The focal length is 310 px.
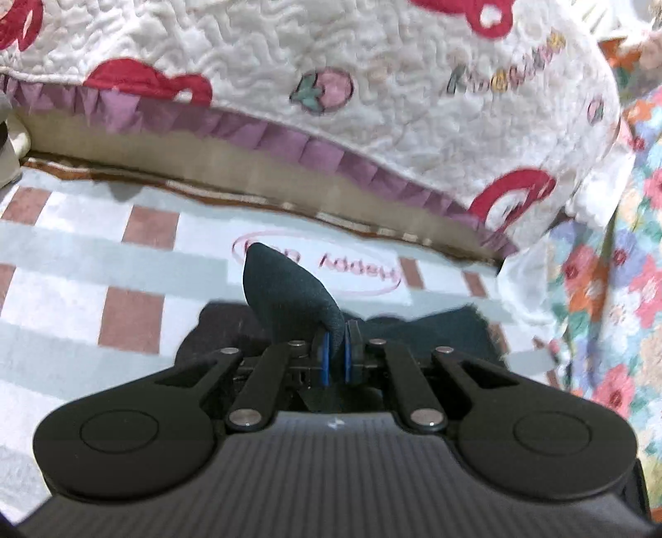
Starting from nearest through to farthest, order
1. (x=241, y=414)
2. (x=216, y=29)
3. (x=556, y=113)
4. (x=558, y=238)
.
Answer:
(x=241, y=414) < (x=216, y=29) < (x=556, y=113) < (x=558, y=238)

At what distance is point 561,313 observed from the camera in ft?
2.079

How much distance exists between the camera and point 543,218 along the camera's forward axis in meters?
0.596

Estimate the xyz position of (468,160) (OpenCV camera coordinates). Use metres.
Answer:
(0.217, -0.173, 0.455)

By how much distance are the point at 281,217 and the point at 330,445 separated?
0.433m

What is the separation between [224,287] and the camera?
348 millimetres

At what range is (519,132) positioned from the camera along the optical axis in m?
0.415

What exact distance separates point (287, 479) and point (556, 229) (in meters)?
0.775

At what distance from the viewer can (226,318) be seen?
32.6 cm

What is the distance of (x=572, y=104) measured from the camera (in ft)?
1.208

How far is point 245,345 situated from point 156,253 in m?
0.155

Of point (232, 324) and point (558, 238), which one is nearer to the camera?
point (232, 324)

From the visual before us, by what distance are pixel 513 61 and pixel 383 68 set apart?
0.666 feet

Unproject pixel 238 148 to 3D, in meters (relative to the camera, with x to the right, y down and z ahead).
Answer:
(-0.136, -0.163, 0.395)

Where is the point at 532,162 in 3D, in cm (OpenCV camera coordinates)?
(34.8, -18.3, 44.8)

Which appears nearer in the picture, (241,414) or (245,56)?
(241,414)

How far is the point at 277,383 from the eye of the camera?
0.078 metres

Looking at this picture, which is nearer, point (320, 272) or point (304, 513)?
point (304, 513)

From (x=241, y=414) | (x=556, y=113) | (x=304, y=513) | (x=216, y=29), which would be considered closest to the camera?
(x=304, y=513)

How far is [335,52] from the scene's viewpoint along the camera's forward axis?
0.303m

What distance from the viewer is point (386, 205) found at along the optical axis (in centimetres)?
52.6

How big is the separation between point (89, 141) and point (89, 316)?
261 millimetres

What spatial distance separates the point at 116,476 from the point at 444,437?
67 mm
